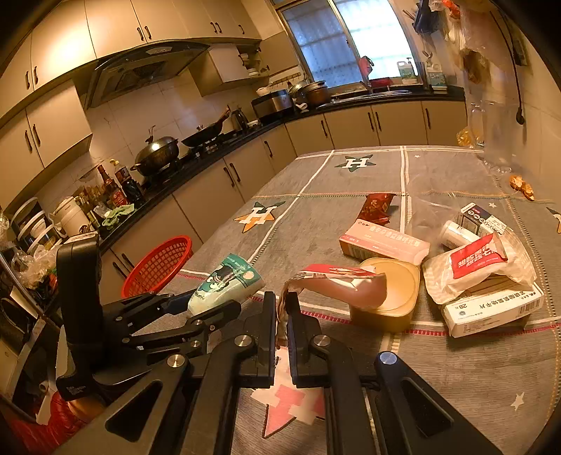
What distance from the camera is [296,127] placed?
1543mm

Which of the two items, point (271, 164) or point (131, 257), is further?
point (271, 164)

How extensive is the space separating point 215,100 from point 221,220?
1274mm

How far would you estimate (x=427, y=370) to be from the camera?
11.7 centimetres

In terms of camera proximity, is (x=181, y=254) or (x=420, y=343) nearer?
(x=420, y=343)

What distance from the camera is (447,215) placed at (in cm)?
23.3

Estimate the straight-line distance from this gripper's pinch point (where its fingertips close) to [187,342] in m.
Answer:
0.072

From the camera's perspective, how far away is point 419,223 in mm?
246

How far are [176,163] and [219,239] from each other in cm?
99.2

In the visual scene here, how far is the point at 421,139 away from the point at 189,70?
191.7 cm

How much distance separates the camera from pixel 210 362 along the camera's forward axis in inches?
2.62

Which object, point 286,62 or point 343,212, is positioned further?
point 286,62

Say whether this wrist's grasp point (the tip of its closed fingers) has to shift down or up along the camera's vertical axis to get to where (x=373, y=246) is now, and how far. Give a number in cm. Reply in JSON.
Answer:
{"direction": "up", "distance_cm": 3.1}

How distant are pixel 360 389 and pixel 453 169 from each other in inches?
18.30

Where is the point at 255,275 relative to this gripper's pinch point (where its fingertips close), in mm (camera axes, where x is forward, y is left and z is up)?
(71, 21, 4)

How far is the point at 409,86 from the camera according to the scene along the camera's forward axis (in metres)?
1.180

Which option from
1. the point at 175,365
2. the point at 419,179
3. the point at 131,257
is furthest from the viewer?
the point at 131,257

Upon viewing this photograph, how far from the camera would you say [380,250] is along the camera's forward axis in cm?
21.0

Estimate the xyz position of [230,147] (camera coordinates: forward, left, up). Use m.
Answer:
(1.169, 0.274, 0.563)

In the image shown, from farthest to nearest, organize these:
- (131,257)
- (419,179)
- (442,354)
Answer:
(131,257), (419,179), (442,354)

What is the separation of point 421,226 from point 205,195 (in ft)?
3.377

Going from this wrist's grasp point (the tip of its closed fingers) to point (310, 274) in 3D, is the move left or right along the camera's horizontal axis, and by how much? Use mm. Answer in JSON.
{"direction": "right", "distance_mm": 18}

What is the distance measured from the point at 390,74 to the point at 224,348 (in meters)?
2.173

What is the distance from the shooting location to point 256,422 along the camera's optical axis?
0.134 meters

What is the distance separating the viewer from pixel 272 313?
0.102 m

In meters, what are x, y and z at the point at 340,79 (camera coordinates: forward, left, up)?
(1.604, -0.629, 1.595)

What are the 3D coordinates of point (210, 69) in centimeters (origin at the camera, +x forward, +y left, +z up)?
(124.9, 52.6, 138.2)
